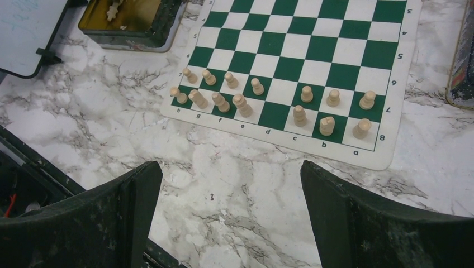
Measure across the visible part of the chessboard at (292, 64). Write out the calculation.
True size ~ 33.0 cm
Edge pixels: (187, 44), (405, 86)
Apparent size = sqrt((405 - 187)**2 + (86 - 44)**2) = 222 px
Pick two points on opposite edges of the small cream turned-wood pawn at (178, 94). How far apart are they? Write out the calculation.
True size ~ 3.2 cm
Edge pixels: (171, 87), (185, 102)
Apparent size = sqrt((185 - 171)**2 + (102 - 87)**2) = 21 px
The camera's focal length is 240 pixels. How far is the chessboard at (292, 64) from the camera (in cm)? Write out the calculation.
Distance from the camera = focal length * true size / apparent size = 240 * 33.0 / 222 = 35.7 cm
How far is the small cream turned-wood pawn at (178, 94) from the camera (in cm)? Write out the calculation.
Distance from the camera = focal length * true size / apparent size = 240 * 3.2 / 21 = 36.6 cm
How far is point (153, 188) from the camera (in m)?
0.137
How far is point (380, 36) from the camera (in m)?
0.324
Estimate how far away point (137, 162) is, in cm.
37.8
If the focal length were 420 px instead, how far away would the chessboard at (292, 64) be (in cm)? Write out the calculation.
Distance from the camera = focal length * true size / apparent size = 420 * 33.0 / 222 = 62.4 cm
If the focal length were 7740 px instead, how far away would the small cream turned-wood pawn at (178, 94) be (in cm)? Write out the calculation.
Distance from the camera = focal length * true size / apparent size = 7740 * 3.2 / 21 = 1179.4 cm
